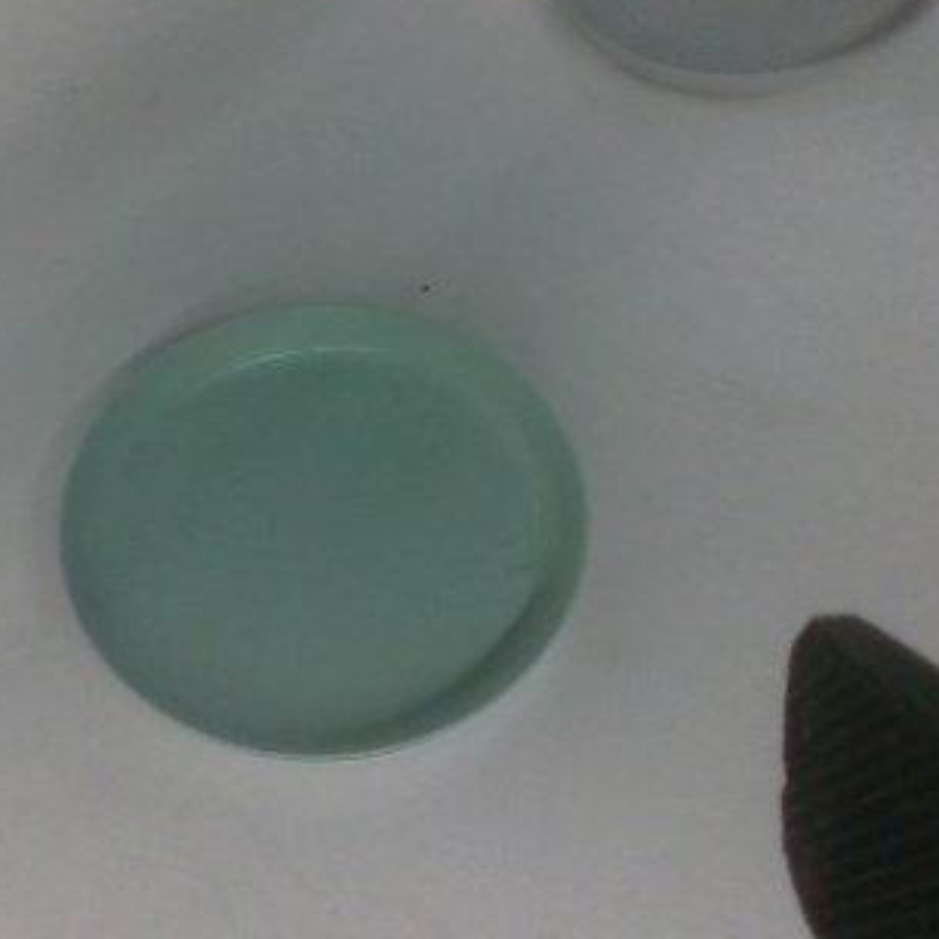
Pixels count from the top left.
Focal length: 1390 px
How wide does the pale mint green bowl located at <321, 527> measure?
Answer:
approx. 18.8 cm
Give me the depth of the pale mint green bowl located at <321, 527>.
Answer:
approx. 51.7 cm
